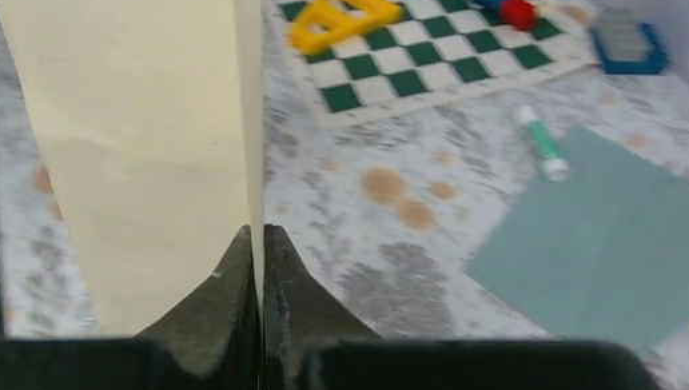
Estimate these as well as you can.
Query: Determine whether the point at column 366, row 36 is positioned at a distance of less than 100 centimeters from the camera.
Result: yes
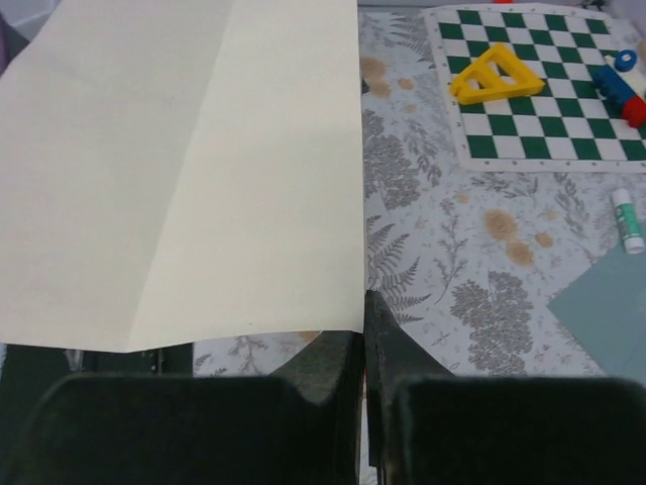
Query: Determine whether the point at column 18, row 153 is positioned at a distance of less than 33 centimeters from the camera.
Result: yes
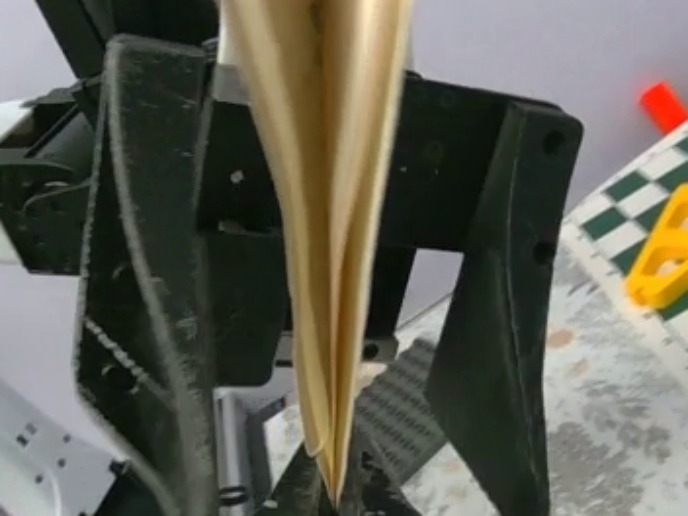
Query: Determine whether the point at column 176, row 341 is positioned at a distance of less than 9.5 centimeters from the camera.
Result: no
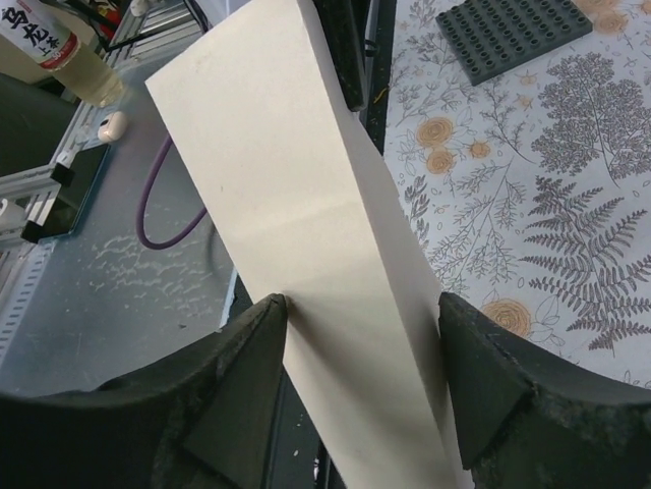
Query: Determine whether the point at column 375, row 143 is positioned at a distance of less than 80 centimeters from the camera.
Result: yes
